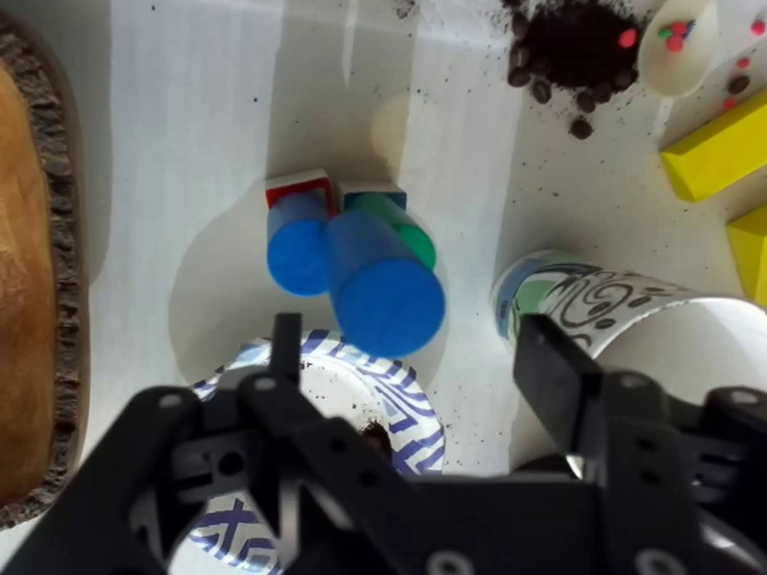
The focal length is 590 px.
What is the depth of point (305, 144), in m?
0.285
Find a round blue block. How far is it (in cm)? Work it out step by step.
Position in the image: (387, 294)
Opposite edges: (337, 319), (411, 252)
Apparent span = √((411 − 337)² + (319 − 252)²) = 100 px
True span ≈ 2.6 cm
Distance from the camera = focal length × true span ÷ apparent span = 590 × 2.6 ÷ 100 = 15.3 cm
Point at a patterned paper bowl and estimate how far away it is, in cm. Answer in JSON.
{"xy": [358, 386], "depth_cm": 32.7}
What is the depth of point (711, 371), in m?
0.254
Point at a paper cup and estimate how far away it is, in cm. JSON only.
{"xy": [702, 340], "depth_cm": 25.0}
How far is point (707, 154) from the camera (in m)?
0.284
